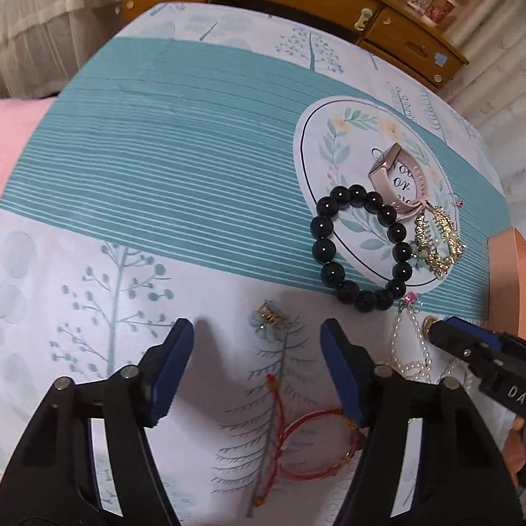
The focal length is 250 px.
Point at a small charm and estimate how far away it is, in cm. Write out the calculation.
Pixel: (269, 322)
Opposite edges: (257, 335), (280, 312)
Apparent size = √((280 - 257)² + (335 - 312)²) = 33 px
True size ≈ 2.0 cm
Depth = focal length · true size / apparent size = 250 · 2.0 / 33 = 15.2 cm
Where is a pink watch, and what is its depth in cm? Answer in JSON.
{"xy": [395, 154], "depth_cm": 17.3}
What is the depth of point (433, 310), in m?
0.17
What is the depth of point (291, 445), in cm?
12.7
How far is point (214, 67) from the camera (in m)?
0.19
